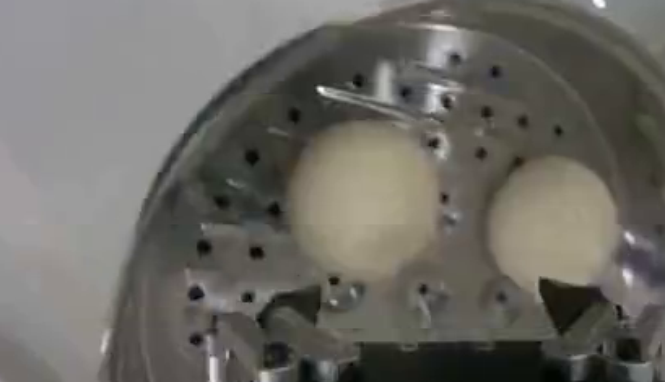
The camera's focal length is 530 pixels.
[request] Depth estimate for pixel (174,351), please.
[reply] 260 mm
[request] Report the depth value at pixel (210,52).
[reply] 386 mm
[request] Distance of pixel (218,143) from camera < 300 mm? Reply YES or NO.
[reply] YES
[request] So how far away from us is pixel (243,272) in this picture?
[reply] 263 mm
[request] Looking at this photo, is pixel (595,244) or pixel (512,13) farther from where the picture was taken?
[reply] pixel (595,244)
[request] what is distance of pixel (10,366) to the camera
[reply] 390 mm
